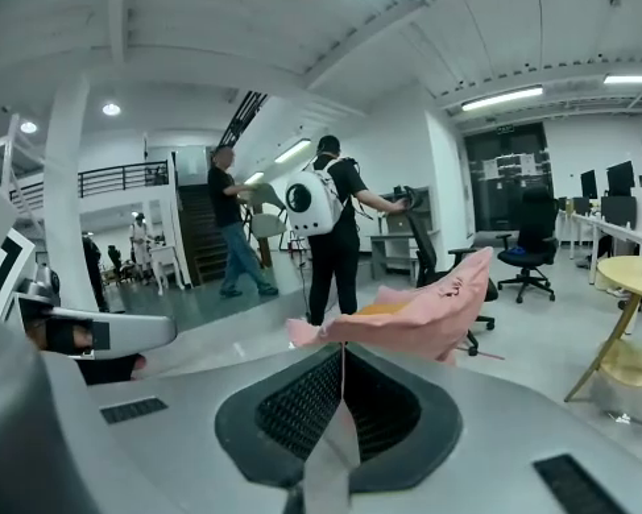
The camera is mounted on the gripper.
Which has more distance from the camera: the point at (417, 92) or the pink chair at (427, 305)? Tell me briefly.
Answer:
Farther: the point at (417, 92)
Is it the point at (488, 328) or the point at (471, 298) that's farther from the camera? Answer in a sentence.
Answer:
That would be the point at (488, 328).
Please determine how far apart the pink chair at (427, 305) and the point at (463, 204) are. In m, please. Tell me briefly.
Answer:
About 3.70m.
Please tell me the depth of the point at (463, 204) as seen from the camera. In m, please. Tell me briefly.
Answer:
Estimated at 3.01m.
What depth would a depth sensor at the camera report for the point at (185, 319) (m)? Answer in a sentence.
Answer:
I'd say 1.81m.
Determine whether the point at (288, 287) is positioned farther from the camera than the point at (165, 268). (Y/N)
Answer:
N
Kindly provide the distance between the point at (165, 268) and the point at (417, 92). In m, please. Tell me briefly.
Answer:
Around 5.11m.
